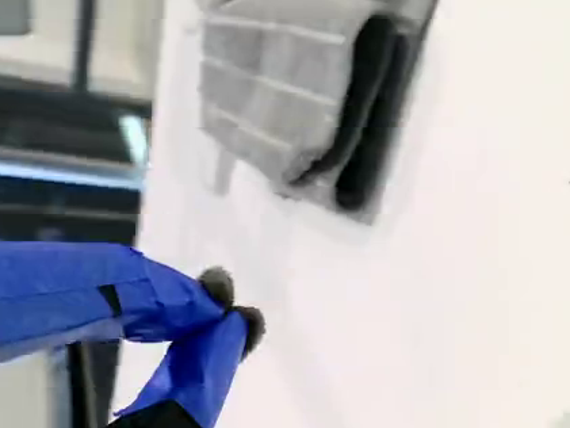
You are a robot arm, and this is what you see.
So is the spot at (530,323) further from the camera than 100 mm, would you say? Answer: Yes
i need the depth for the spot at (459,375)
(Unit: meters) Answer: ~0.217 m
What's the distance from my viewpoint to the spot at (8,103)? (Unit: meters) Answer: ~1.938 m
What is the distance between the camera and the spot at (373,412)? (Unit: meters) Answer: ~0.267 m
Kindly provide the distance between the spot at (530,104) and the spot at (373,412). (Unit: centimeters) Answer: ~14.6 cm
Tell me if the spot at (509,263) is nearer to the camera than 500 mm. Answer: Yes
